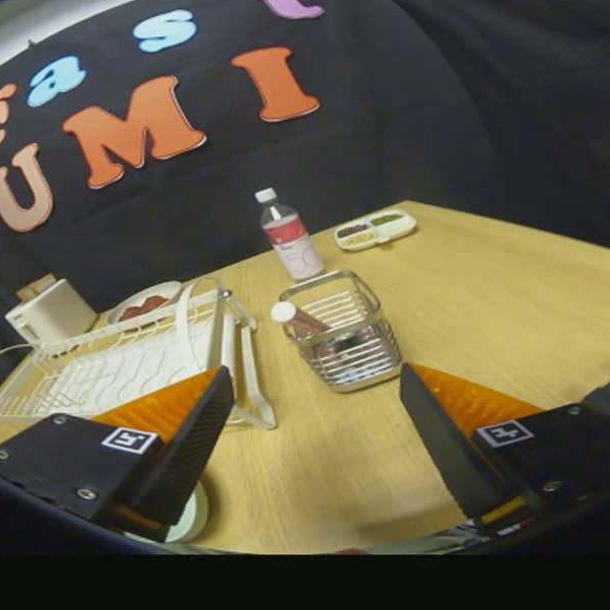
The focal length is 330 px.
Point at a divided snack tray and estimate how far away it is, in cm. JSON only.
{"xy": [377, 227], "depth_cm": 61.2}
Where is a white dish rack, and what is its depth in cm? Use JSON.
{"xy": [100, 371], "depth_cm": 43.8}
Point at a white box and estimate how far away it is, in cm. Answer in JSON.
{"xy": [51, 311], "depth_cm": 57.8}
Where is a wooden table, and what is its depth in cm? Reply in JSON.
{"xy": [518, 326], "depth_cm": 24.4}
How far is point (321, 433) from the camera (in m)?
0.233
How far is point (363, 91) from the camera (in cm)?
71.5
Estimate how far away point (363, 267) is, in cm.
49.9
